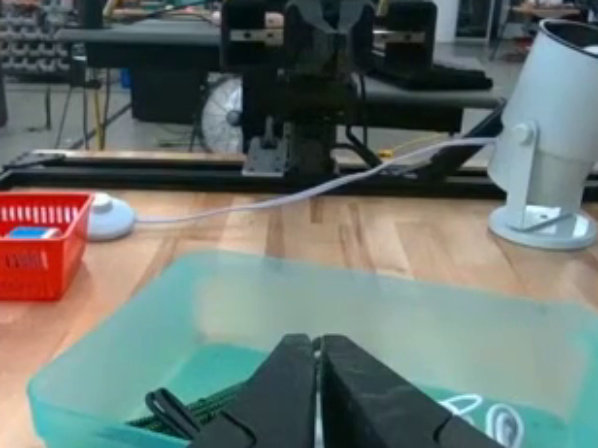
How far into the scene is the spot at (x=162, y=175), counting from the camera in cm?
Answer: 58.6
Can you measure the spot at (x=305, y=239) to the spot at (x=171, y=241) in cm?
Answer: 9.8
please estimate depth for the spot at (x=171, y=241)
Report lengths in cm.
Answer: 45.6
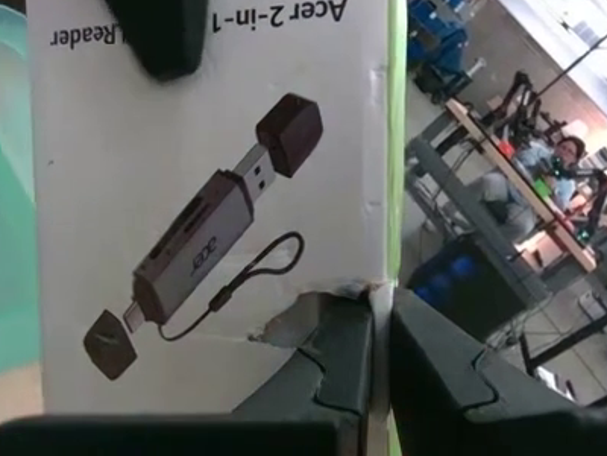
How far into the scene is the spot at (x=182, y=137), counting from the camera in cm?
Answer: 10.8
Can you measure the spot at (x=572, y=69) to the spot at (x=459, y=212) in cm?
Answer: 208.2
please estimate depth for the spot at (x=418, y=306)
Report lengths in cm.
Answer: 9.4
